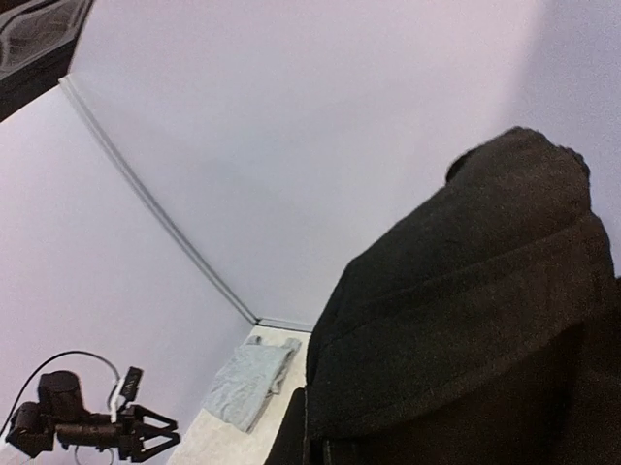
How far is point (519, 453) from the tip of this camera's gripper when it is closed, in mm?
70

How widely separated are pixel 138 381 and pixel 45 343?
380mm

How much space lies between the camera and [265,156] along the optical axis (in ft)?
1.78

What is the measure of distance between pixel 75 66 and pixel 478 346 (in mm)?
930

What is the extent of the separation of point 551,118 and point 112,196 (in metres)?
0.93

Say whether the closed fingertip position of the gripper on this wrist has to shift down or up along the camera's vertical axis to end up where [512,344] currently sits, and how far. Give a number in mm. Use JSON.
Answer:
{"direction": "up", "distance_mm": 22}

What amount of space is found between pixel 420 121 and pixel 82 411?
633 mm

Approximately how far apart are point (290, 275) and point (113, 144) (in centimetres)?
58.5

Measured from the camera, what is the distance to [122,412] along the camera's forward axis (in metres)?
0.41

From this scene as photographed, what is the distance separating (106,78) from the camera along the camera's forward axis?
0.59 m

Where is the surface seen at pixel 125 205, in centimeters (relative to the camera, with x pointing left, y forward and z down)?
(49.9, 78.9, -6.8)

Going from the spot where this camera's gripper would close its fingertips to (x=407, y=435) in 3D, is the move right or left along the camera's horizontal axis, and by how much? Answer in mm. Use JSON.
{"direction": "right", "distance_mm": 25}

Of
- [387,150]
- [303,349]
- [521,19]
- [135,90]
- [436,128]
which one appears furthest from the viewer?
[303,349]

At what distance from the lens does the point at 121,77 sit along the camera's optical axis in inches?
22.11

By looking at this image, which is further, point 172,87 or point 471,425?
point 172,87

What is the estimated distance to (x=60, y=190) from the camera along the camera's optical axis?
0.65 meters

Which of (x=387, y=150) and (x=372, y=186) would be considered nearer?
(x=387, y=150)

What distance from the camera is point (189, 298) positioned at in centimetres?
90.6

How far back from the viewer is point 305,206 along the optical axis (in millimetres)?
584

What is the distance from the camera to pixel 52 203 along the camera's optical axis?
63.0 cm

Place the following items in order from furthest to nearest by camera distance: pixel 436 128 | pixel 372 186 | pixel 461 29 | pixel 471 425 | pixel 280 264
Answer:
pixel 280 264 > pixel 372 186 > pixel 436 128 > pixel 461 29 > pixel 471 425

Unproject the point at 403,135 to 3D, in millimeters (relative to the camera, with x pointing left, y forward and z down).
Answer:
(-117, 404, -124)

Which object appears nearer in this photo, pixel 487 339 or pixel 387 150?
pixel 487 339

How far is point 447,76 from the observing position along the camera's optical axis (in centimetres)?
32.4

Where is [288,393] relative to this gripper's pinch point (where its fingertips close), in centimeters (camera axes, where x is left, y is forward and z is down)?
(5.8, 63.8, 33.9)

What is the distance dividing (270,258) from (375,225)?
1.008 ft

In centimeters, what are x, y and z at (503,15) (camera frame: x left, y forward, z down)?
(-19.4, 24.7, -22.0)
